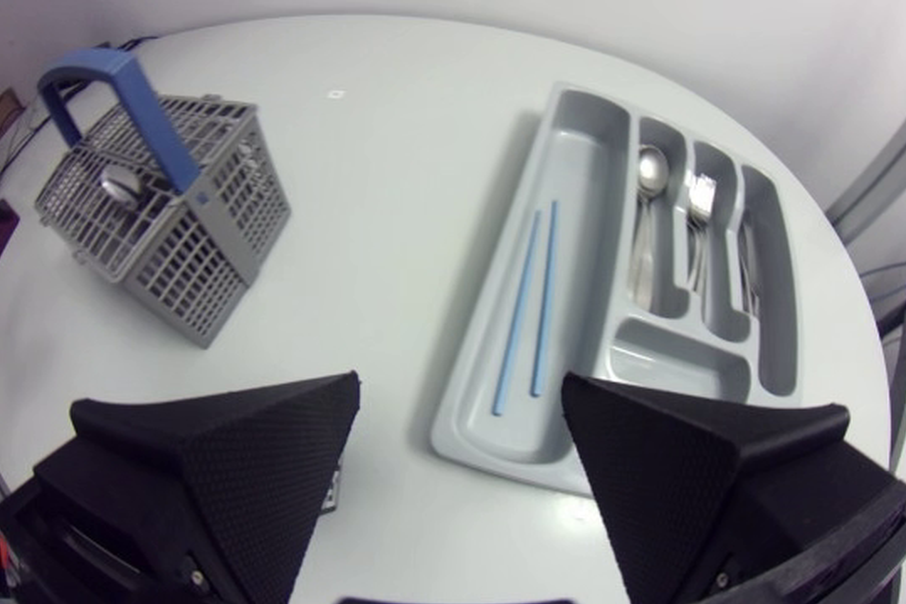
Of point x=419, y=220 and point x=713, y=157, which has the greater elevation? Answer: Point x=713, y=157 is higher.
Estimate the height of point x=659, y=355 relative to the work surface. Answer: Its height is 1.5 cm.
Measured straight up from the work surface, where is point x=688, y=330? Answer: It's 4.6 cm up.
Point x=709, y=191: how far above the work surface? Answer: It's 2.1 cm up.
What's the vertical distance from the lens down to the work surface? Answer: The camera is at 25.7 cm.
